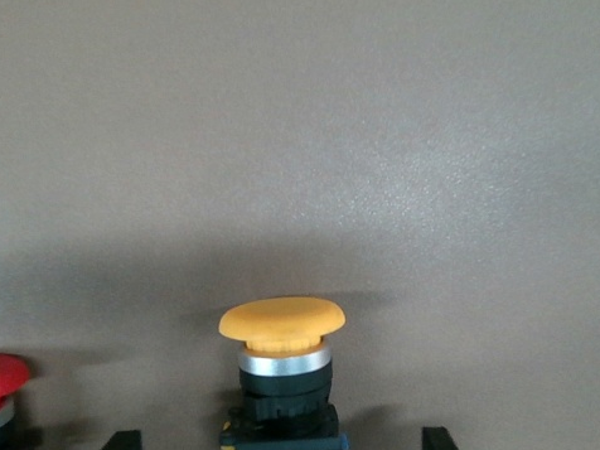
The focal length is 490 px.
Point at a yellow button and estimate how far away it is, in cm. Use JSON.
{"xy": [276, 325], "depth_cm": 14.6}
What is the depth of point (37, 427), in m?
0.171
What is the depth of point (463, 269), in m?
0.172
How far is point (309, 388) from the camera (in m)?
0.150
